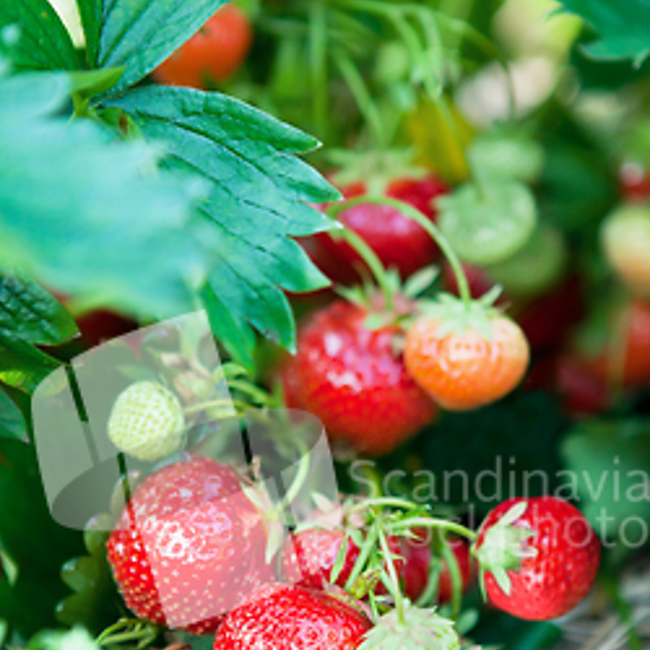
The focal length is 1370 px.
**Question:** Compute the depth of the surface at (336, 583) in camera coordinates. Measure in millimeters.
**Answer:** 275 millimeters

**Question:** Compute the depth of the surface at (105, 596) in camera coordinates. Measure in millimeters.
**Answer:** 288 millimeters

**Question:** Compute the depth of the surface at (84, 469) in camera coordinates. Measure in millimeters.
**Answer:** 288 millimeters

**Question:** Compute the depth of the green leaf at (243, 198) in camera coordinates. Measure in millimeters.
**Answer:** 262 millimeters

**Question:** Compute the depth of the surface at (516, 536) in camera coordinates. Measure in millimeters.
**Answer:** 275 millimeters

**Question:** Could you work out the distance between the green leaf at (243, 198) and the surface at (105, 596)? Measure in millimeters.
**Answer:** 88 millimeters

